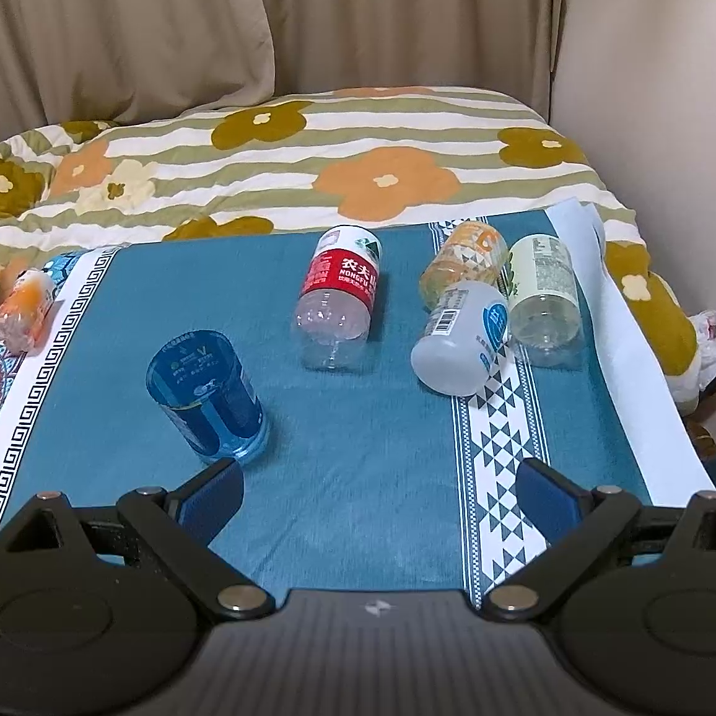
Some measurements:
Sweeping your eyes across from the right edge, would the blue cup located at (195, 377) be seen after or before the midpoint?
After

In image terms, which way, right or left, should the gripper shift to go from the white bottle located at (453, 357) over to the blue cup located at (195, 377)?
Left

